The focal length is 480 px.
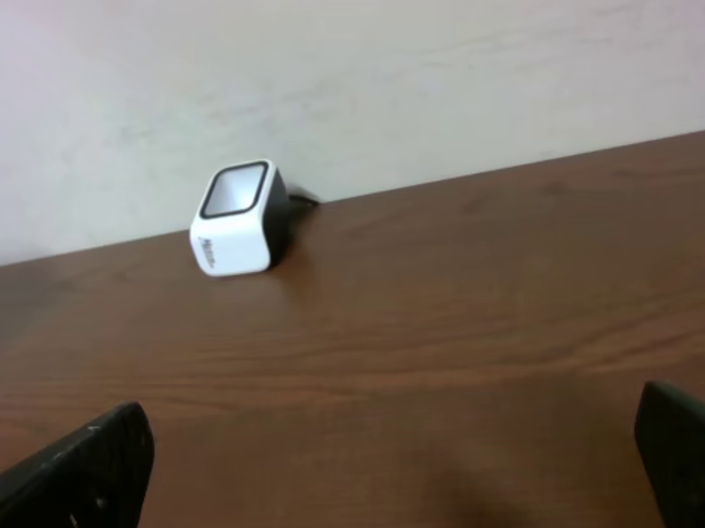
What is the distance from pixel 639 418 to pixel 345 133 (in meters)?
0.535

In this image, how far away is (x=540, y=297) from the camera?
14.45 inches

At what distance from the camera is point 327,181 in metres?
0.624

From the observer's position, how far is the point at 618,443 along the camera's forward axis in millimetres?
251

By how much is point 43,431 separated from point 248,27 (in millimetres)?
441

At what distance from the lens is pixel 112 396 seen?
413mm

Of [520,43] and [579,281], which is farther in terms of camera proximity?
[520,43]

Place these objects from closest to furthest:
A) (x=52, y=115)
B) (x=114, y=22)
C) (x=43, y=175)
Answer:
(x=114, y=22)
(x=52, y=115)
(x=43, y=175)

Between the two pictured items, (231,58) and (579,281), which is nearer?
(579,281)

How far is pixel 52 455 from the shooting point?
74mm

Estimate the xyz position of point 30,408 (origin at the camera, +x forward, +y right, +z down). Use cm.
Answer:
(42.9, -27.8, 12.5)

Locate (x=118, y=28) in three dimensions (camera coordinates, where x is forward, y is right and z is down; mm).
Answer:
(557, -266, -269)

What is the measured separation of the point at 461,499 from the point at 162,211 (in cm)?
57.8

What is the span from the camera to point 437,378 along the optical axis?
0.328 metres

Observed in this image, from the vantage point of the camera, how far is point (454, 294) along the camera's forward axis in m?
0.401

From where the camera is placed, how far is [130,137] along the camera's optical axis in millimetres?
631

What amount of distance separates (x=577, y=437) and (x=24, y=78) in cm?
71.4

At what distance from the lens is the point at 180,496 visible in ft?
1.006

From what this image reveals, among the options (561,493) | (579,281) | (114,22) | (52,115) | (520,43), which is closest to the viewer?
(561,493)

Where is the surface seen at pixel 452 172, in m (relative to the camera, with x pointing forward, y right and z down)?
(0.593, 0.126, -0.115)

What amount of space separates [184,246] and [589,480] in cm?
54.6

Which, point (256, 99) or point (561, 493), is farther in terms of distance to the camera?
point (256, 99)

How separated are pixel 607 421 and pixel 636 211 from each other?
24.8 cm
